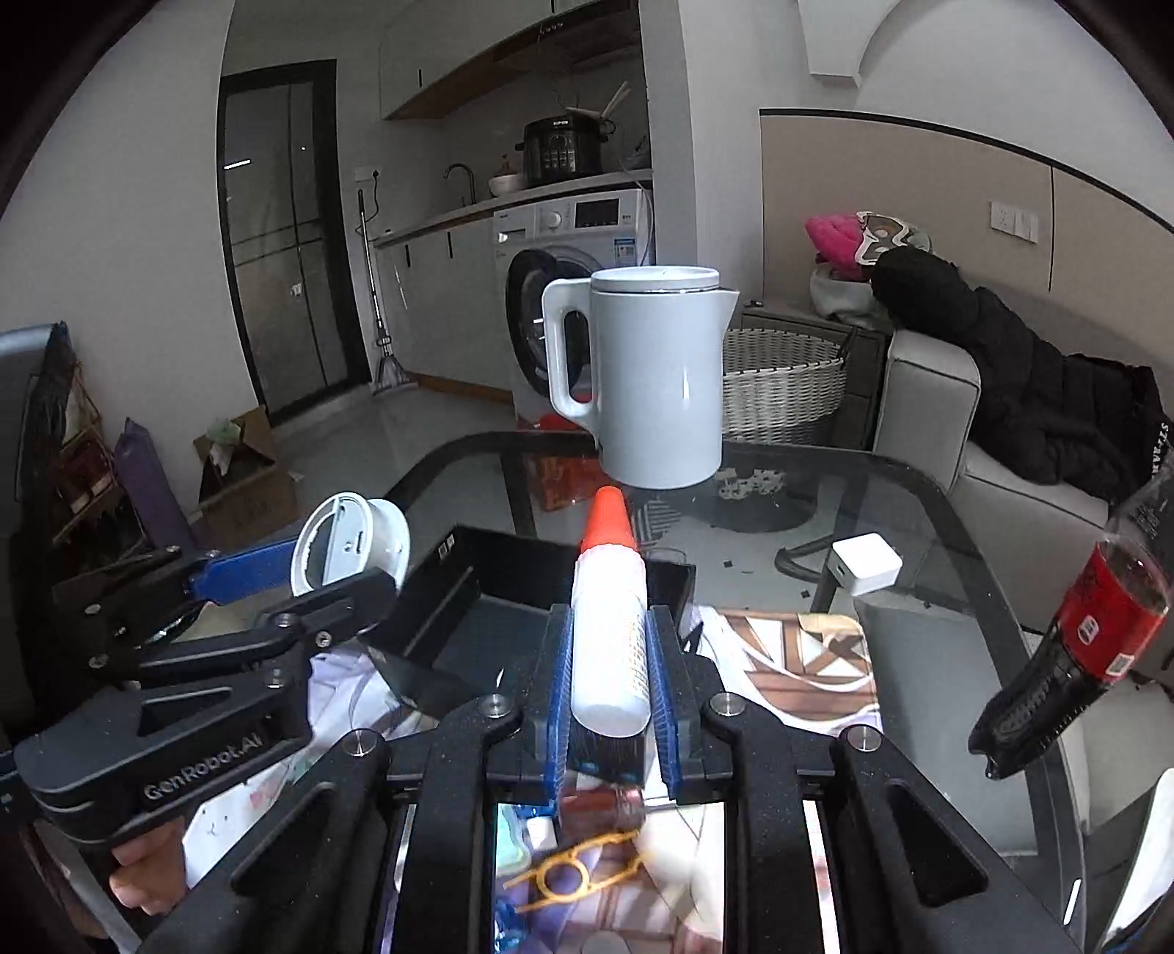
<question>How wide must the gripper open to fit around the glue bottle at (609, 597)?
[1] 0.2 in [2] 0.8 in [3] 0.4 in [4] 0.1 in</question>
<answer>2</answer>
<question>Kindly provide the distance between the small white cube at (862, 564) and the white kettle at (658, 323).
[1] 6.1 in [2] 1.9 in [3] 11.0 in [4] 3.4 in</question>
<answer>3</answer>
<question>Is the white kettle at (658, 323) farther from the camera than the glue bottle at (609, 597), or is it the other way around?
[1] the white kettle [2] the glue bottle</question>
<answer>1</answer>
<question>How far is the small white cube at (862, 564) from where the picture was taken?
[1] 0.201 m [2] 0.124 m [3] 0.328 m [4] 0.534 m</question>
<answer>3</answer>
